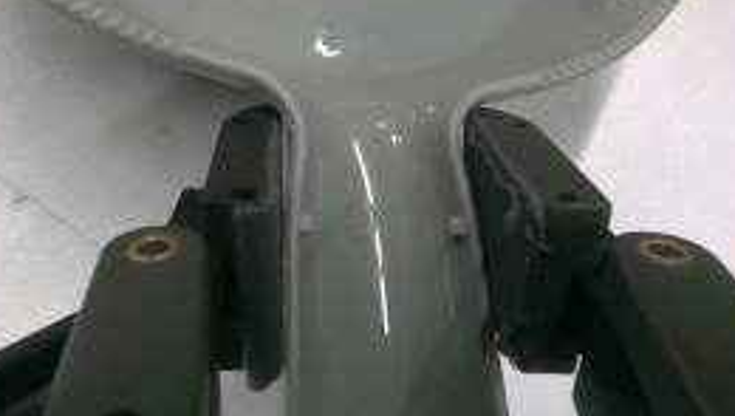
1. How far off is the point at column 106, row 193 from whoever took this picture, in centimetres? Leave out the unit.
12.9
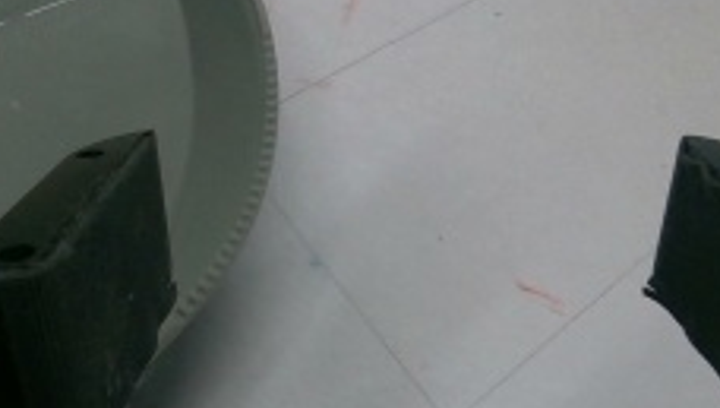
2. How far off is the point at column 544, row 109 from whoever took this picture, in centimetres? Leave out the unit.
20.0
